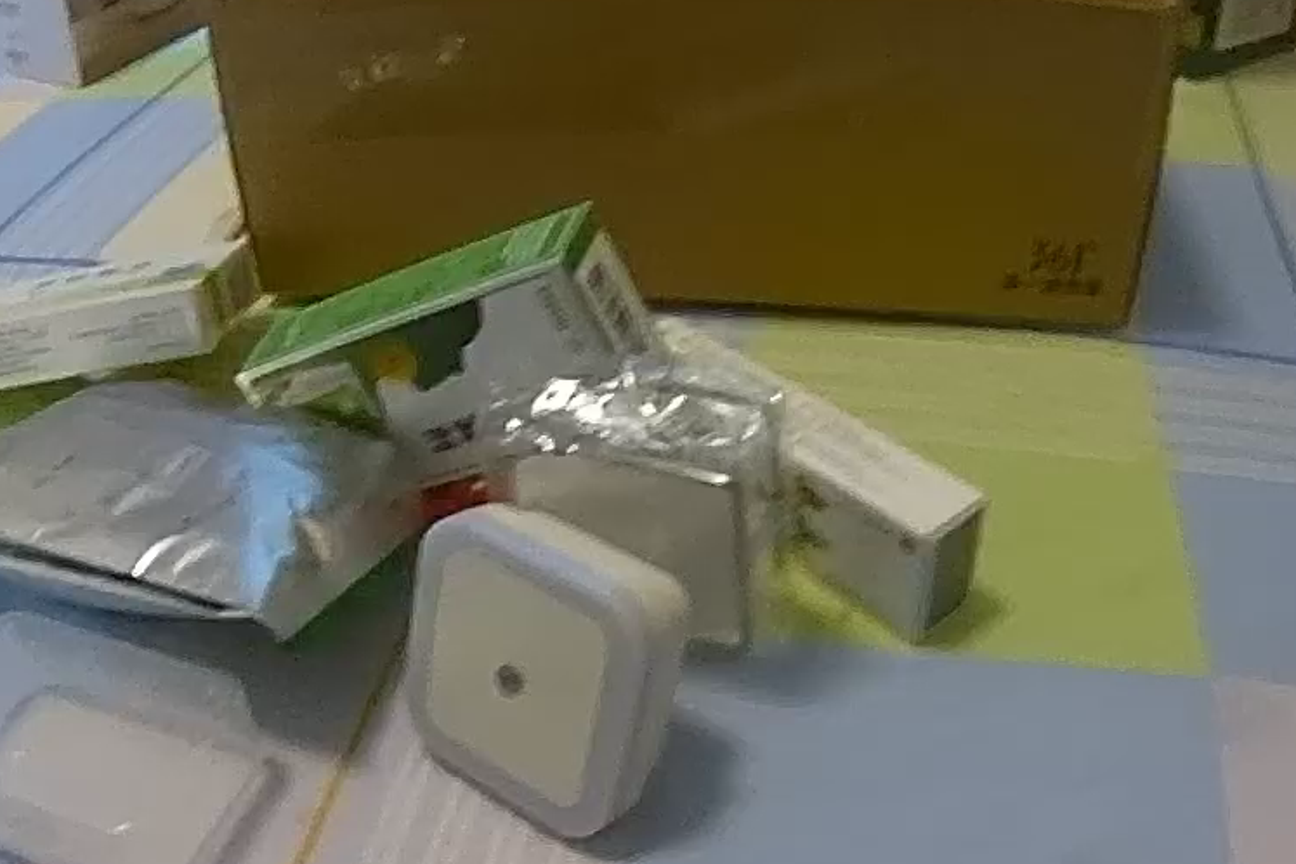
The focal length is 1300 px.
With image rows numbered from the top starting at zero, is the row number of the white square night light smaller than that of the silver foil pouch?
No
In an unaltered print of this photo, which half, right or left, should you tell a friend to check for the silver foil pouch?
Left
